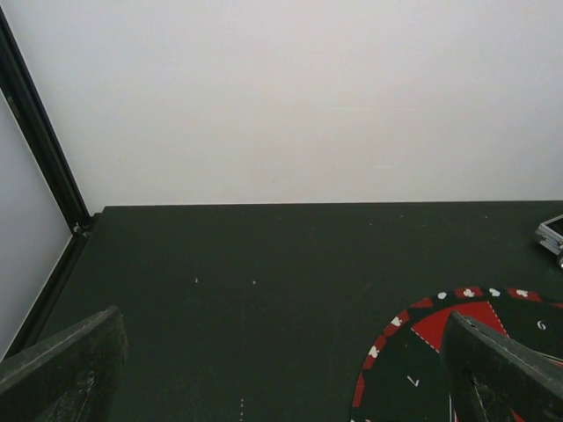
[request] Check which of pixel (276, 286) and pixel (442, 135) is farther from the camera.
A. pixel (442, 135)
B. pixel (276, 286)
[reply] A.
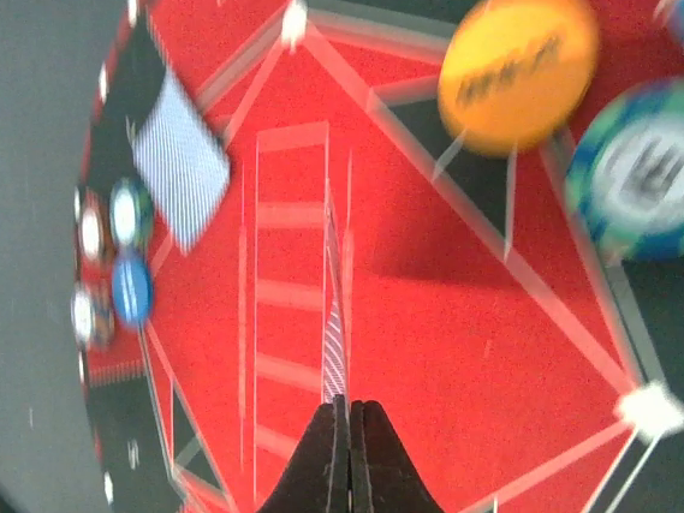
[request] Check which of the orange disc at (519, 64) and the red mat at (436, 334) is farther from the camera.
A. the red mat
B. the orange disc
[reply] A.
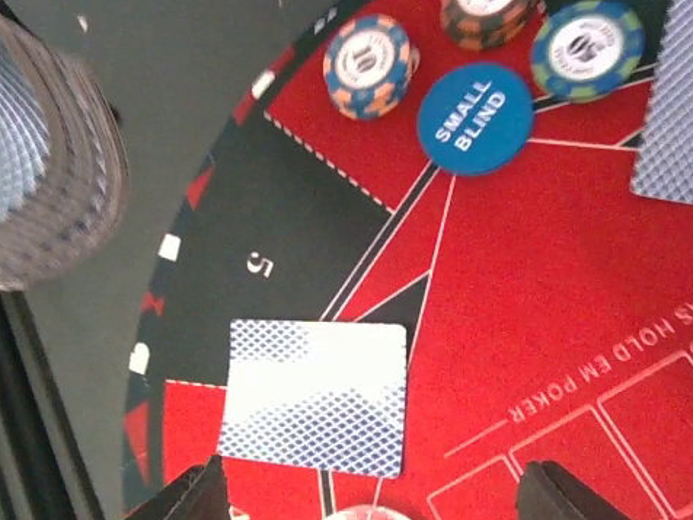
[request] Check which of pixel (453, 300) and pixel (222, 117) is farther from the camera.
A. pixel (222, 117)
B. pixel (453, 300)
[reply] A.
